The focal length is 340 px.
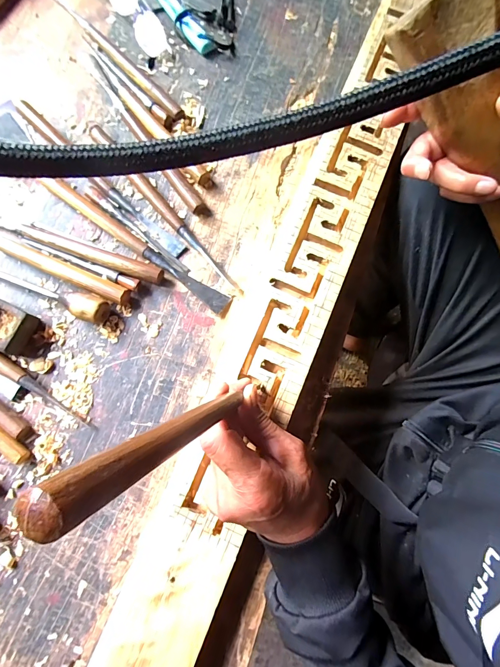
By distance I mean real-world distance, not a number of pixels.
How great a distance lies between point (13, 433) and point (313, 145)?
460 mm

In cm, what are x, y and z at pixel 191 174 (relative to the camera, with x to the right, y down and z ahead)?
(-6.8, -18.5, 39.2)

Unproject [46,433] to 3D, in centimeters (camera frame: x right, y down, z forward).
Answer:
(-20.9, 10.3, 34.7)

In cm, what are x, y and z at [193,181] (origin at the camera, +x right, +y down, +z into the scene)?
(-6.6, -17.8, 39.6)

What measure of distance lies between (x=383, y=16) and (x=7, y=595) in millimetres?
759

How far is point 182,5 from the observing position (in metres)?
0.435

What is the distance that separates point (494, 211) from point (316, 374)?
0.227 metres

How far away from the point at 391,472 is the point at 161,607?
10.81 inches

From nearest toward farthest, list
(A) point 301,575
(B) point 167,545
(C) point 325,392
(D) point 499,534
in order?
(D) point 499,534
(A) point 301,575
(B) point 167,545
(C) point 325,392

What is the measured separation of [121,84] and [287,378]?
407 millimetres

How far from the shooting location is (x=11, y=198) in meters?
0.392

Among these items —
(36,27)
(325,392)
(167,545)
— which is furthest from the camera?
(36,27)

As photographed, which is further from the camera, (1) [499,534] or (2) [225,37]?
(2) [225,37]

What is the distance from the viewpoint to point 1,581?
320mm

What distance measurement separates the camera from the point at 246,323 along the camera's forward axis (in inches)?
14.12

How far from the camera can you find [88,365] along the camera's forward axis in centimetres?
36.0

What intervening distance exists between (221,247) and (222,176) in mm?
91

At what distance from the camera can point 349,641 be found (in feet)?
0.799

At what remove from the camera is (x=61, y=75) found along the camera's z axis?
0.424 meters

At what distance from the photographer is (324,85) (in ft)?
1.416

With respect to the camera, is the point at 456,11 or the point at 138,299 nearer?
the point at 456,11

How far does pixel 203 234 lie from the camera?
0.389 m
